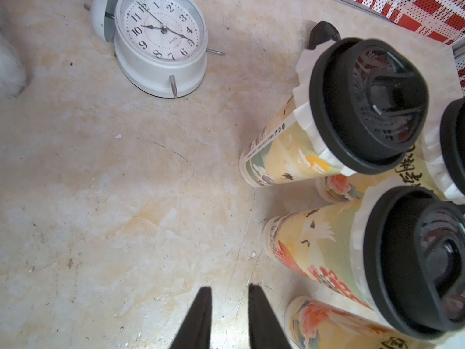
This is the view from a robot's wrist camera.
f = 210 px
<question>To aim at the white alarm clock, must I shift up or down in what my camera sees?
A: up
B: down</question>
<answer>A</answer>
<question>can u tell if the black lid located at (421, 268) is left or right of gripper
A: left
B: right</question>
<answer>B</answer>
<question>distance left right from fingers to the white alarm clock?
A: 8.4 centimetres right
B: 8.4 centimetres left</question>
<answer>B</answer>
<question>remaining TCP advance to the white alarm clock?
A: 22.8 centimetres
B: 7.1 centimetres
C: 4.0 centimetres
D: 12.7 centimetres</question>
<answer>A</answer>
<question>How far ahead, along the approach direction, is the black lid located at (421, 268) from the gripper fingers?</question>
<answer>1.4 centimetres</answer>
